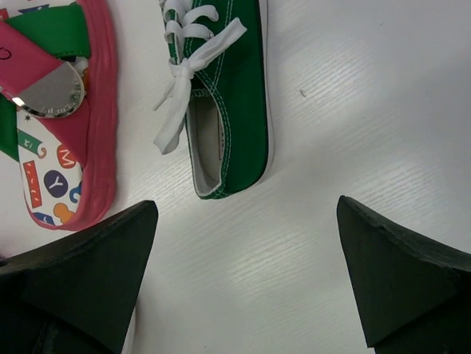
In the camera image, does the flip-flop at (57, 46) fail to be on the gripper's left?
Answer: no
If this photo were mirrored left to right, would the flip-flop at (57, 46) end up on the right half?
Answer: yes
